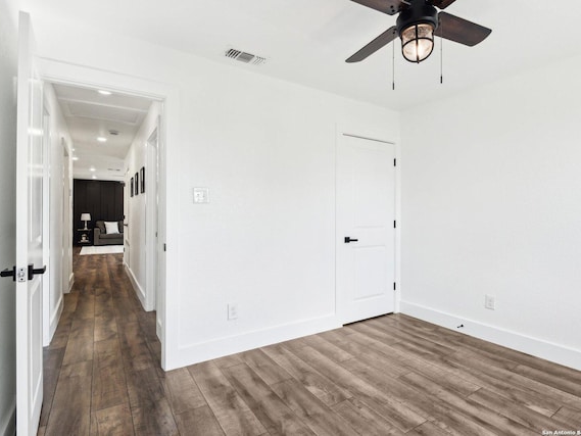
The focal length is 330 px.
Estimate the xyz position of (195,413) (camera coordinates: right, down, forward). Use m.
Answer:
(-0.58, 1.20, 2.05)

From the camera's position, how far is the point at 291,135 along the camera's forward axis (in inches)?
126

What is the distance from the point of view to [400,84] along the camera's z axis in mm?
3186

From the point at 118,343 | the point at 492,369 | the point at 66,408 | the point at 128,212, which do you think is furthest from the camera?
the point at 128,212

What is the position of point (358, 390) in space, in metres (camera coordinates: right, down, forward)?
(0.47, 1.19, 2.26)

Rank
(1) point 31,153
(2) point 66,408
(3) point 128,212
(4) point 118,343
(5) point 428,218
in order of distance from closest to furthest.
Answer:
(1) point 31,153 < (2) point 66,408 < (4) point 118,343 < (5) point 428,218 < (3) point 128,212

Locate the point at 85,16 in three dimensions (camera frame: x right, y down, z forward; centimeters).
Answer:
(-133, -130, 219)

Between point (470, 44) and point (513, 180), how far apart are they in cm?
162

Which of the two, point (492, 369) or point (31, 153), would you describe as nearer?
point (31, 153)

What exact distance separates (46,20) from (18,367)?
2.11 metres

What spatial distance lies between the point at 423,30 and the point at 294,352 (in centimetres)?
255

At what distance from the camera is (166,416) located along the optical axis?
202 cm

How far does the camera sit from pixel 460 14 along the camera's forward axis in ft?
6.76

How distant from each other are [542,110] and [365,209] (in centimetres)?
185

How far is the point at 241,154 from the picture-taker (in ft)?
9.61

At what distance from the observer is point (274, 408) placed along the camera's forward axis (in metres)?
2.07

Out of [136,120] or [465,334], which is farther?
[136,120]

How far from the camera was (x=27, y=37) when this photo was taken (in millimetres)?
1620

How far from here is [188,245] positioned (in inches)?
106

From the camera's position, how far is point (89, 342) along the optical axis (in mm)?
3185

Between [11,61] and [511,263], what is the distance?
13.0 feet

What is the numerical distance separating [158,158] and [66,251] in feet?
10.0

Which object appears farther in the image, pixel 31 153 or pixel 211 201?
pixel 211 201
